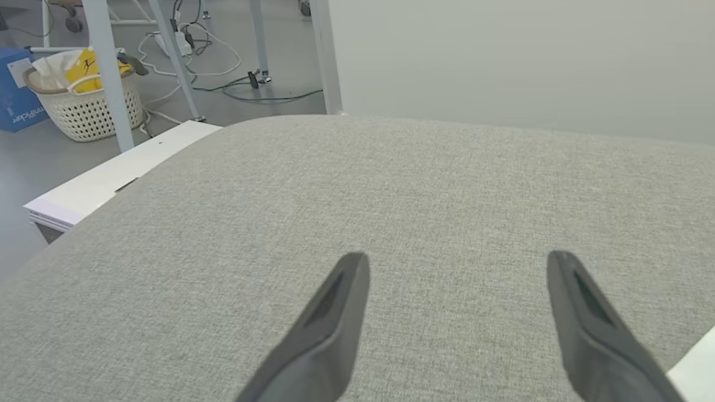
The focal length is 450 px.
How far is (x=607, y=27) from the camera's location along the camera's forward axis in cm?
52.4

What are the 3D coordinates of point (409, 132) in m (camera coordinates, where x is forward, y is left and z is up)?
(0.407, -0.047, 0.062)

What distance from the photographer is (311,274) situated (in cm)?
25.5

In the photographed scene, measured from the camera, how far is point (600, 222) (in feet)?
0.845

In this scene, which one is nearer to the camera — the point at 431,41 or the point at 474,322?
the point at 474,322

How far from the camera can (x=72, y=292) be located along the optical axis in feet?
0.923

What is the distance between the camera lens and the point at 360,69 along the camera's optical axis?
69.5 cm

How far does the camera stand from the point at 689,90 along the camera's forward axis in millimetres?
518

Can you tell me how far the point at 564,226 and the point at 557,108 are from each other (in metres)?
0.405

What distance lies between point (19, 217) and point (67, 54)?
59.6 cm

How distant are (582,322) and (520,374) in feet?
0.410

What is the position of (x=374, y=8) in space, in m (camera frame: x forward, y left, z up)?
(0.635, -0.026, 0.262)

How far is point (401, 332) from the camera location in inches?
8.37

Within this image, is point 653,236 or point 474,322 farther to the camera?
point 653,236

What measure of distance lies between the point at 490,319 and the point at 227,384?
12.5 centimetres

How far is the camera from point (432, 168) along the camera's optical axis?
1.105ft

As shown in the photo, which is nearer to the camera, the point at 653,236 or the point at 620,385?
the point at 620,385

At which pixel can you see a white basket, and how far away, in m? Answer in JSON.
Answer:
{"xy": [87, 101], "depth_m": 1.272}
